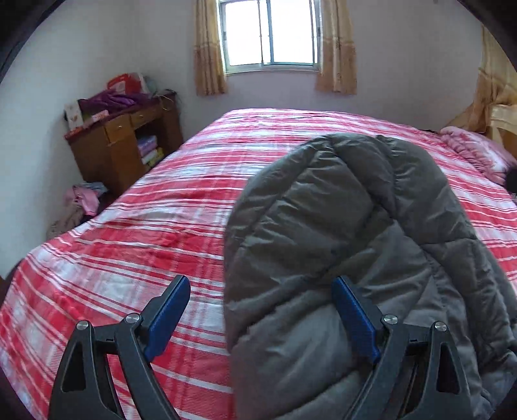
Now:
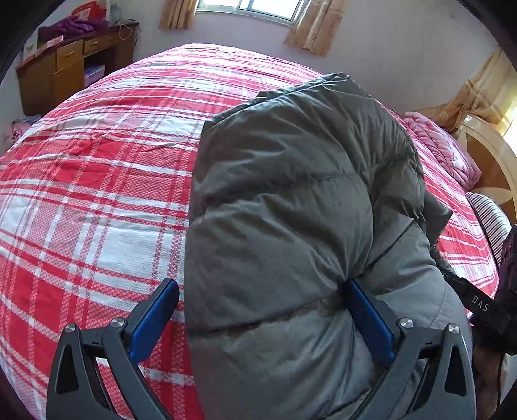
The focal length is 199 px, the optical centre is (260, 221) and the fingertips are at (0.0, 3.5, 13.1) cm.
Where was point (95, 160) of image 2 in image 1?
[185, 252]
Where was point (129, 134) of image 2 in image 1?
[207, 229]
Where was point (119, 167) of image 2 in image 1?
[206, 259]
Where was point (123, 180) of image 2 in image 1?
[212, 269]
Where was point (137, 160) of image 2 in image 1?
[219, 253]
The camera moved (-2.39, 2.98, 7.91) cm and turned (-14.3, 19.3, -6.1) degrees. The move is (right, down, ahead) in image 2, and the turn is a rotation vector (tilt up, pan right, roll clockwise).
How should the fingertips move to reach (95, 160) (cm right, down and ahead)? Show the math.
In image 1: (185, 252)
Lens distortion: too large to triangulate
Depth by eye ≈ 15.0 cm
Right of the camera ≈ -17.7 cm
Down from the camera ≈ -6.6 cm
Offset = (right, down, depth) - fingertips = (-17.7, -6.6, 15.0) - (0.0, 3.5, 13.1) = (-17.7, -10.1, 1.9) cm
Between the fingers? no
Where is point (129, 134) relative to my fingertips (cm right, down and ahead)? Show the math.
In image 1: (207, 229)
Lens distortion: too large to triangulate
Depth by eye ≈ 18.4 cm
Right of the camera ≈ -15.8 cm
Down from the camera ≈ -10.5 cm
Offset = (right, down, depth) - fingertips = (-15.8, -10.5, 18.4) - (0.0, 3.5, 13.1) = (-15.8, -14.0, 5.3) cm
Between the fingers? no
